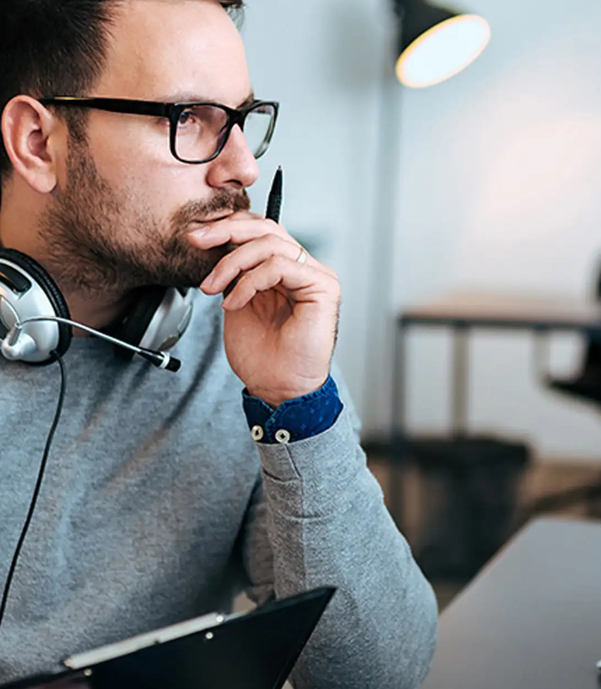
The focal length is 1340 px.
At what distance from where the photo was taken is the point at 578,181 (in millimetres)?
4598

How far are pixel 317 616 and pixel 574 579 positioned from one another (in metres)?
0.55

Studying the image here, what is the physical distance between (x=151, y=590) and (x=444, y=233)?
147 inches

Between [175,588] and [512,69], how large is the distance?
3738 millimetres

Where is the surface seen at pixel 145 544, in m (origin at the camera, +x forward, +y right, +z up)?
(1.14, -0.13, -0.17)

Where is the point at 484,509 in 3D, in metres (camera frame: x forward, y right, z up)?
(3.63, 0.50, -0.45)

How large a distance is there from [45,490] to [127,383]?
12cm

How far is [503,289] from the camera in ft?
15.5

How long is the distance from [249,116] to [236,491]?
0.33m

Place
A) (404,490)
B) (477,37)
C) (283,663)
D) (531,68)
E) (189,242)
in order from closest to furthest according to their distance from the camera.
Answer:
(283,663) < (189,242) < (477,37) < (404,490) < (531,68)

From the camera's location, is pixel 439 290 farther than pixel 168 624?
Yes

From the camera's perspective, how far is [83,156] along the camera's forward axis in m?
1.16

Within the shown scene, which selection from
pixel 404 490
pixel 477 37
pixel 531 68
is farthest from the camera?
pixel 531 68

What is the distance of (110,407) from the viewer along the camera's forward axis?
1166 millimetres

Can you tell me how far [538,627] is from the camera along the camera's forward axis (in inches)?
46.8

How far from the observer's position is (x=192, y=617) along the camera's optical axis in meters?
1.18

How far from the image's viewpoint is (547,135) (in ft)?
15.1

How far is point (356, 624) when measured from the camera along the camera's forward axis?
100 cm

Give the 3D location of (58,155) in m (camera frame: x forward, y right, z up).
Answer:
(1.18, -0.21, 0.17)

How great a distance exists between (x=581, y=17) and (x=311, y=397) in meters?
3.81

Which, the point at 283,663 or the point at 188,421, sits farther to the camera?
the point at 188,421

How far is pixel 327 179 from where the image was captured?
482cm

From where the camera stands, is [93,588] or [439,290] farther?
[439,290]
